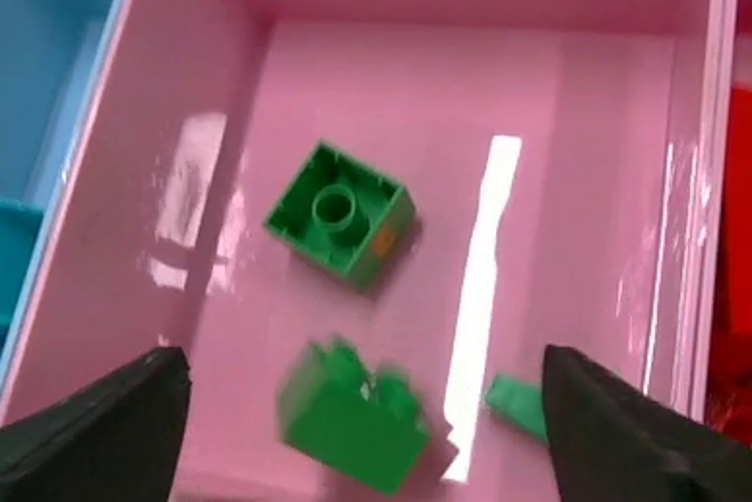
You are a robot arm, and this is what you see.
[request] Which way, right or left, must a person slide the central pink bin at (x=502, y=31) in this image to put it in line with the gripper?
[reply] left
[request] In the image, to move the central pink bin at (x=502, y=31) to the green brick at (x=342, y=212), is the direction down or up?
[reply] down
[request] Versus the green brick at (x=342, y=212), is the central pink bin at (x=502, y=31) further right or further left in the image?
[reply] right
[request] Would the fingertips undershoot the level of the central pink bin at (x=502, y=31) were the gripper moved 9 inches forward along its axis?
[reply] no
[request] Would the fingertips undershoot the green brick at (x=342, y=212) if the gripper advanced 6 inches?
[reply] no
